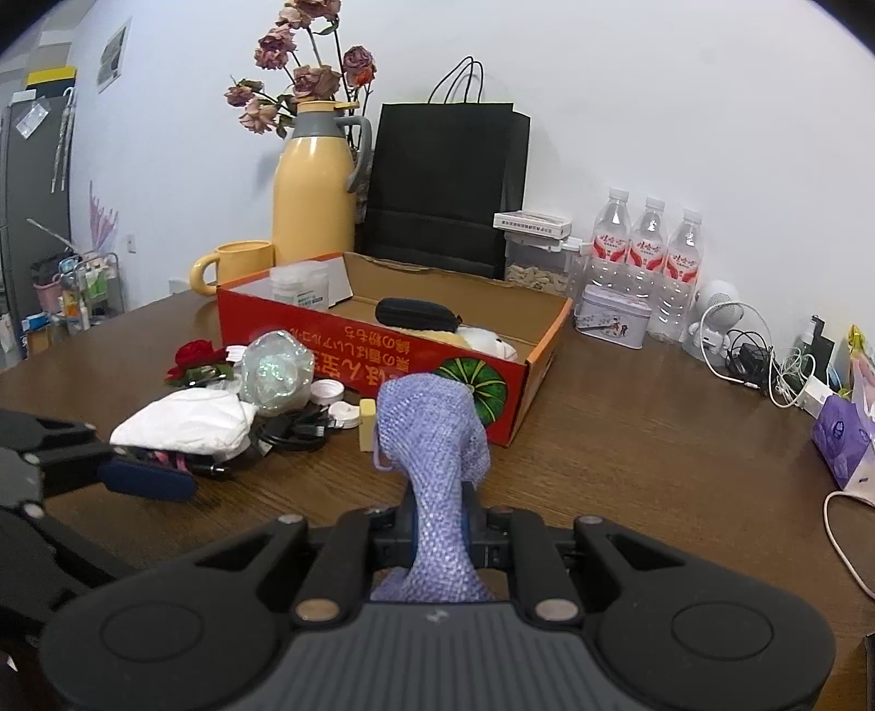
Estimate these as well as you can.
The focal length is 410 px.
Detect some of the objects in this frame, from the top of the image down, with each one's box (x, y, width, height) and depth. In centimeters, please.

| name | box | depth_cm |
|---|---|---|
| yellow pitcher | [272, 101, 100, 164] | 52.8 |
| black paper bag | [359, 103, 171, 175] | 58.2 |
| plastic water bottle | [584, 189, 46, 99] | 56.9 |
| plastic water bottle | [621, 197, 45, 106] | 54.9 |
| plastic water bottle | [648, 210, 55, 132] | 54.0 |
| yellow mug | [189, 240, 86, 56] | 52.8 |
| red cardboard box | [217, 253, 354, 193] | 31.9 |
| small white fan | [684, 280, 60, 86] | 53.9 |
| red rose | [166, 340, 61, 41] | 29.2 |
| white cloth | [110, 388, 146, 67] | 23.5 |

